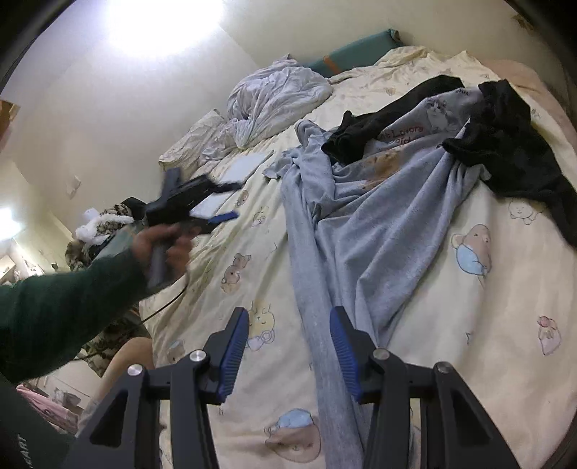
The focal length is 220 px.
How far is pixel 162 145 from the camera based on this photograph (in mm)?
1376

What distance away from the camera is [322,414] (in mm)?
143

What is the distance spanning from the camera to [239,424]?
17.2cm

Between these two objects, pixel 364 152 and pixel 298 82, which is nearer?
pixel 364 152

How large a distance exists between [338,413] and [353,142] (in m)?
0.364

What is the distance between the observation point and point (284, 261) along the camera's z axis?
0.975 feet

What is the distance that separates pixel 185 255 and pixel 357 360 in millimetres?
314

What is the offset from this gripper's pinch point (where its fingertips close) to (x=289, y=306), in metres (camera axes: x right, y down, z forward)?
(-0.001, 0.024, 0.115)

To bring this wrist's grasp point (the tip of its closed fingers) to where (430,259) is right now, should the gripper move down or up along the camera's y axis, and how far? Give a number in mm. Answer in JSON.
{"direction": "up", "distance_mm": 30}

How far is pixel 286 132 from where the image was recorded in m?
0.824

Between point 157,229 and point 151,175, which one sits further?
point 151,175

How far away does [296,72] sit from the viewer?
92.7 centimetres

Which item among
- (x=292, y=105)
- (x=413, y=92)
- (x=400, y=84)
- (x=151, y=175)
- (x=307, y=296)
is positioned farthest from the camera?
(x=151, y=175)

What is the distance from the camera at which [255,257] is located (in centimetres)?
34.6

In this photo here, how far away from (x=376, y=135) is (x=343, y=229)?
0.589ft

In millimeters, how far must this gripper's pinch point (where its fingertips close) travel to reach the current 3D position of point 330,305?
95

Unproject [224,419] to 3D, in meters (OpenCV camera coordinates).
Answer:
(-0.071, 0.183, 0.185)

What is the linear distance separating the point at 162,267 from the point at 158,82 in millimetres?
1839

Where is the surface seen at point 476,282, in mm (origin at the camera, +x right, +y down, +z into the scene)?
(153, 24, 131)

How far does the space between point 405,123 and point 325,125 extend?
1.284 feet

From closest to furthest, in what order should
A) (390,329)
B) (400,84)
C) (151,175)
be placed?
(390,329) → (400,84) → (151,175)

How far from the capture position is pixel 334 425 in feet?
0.427

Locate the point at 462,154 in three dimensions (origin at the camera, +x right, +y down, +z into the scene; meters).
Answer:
(0.189, -0.107, 0.170)

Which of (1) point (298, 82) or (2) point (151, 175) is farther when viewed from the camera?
(2) point (151, 175)

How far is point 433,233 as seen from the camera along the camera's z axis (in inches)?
7.32

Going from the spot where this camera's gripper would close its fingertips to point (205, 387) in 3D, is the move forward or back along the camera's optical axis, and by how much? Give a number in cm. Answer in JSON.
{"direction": "back", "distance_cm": 6.5}

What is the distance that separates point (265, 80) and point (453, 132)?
1198 mm
